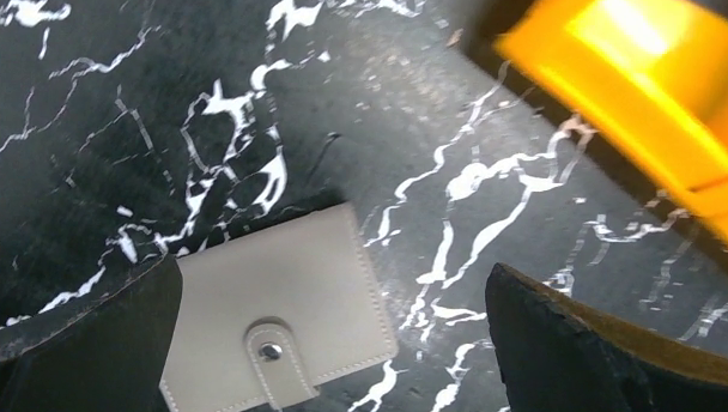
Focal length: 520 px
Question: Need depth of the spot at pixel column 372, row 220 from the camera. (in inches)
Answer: 9.4

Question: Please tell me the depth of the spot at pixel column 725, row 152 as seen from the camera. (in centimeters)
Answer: 20.8

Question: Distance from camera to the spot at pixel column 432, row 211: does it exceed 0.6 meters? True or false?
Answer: false

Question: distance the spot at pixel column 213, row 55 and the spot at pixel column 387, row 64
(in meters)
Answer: 0.073

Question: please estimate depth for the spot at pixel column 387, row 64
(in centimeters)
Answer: 22.4

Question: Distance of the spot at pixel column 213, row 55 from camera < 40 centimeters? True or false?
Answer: true

